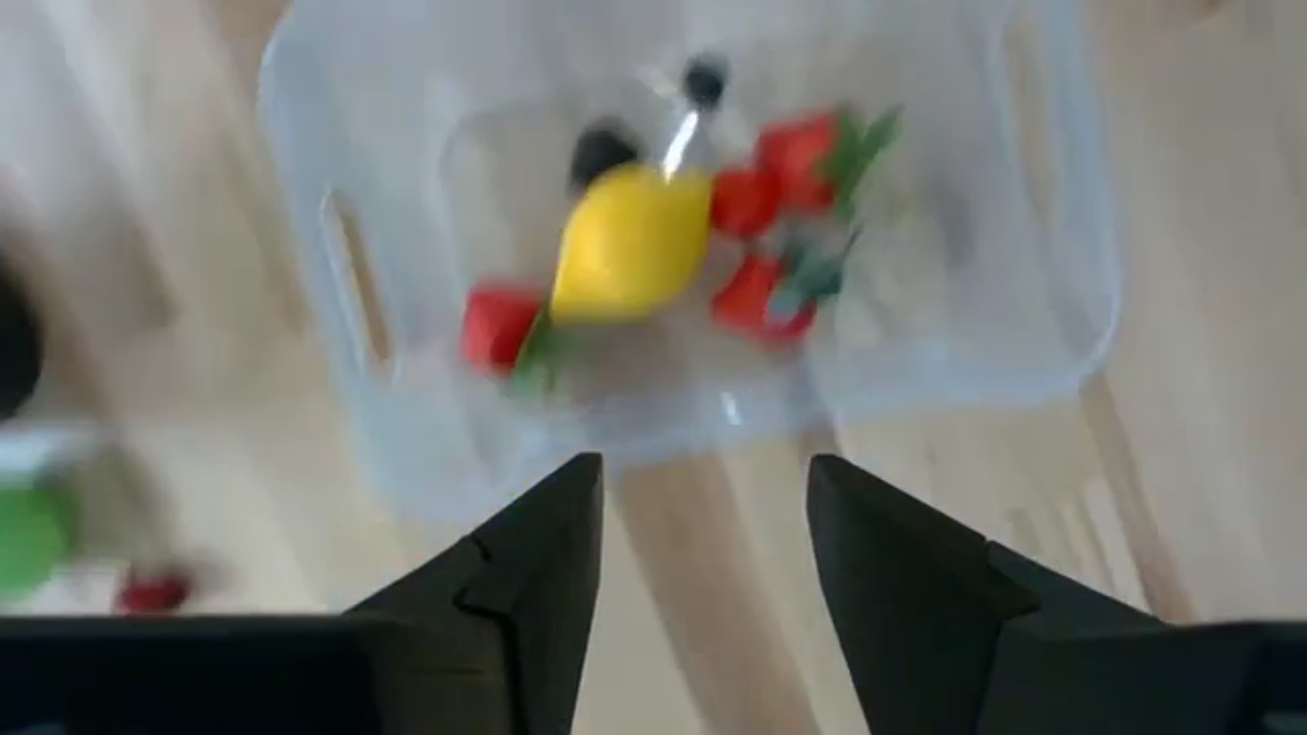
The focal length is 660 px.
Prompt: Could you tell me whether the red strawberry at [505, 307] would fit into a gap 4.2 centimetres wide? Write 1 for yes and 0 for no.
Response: 1

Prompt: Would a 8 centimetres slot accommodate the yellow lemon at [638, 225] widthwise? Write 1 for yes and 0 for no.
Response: 1

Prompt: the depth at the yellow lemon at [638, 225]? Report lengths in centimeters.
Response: 20.1

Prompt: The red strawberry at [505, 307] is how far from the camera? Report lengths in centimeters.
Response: 22.0

